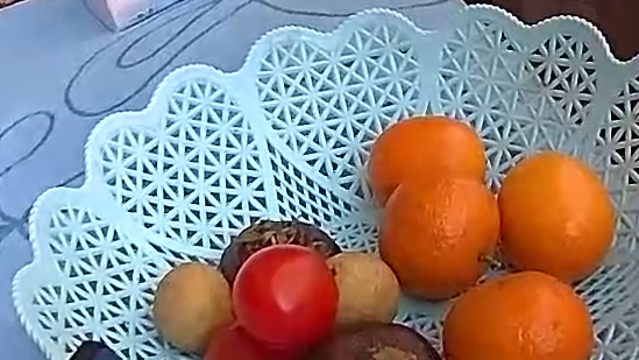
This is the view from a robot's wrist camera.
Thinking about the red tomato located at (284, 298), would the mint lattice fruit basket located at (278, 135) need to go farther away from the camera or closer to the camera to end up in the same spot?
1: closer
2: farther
1
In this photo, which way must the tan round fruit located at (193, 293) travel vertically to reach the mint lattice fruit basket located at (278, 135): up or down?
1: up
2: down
1
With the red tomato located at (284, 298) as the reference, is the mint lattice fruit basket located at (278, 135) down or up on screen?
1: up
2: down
1
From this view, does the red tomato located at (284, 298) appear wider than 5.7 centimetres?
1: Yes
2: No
2
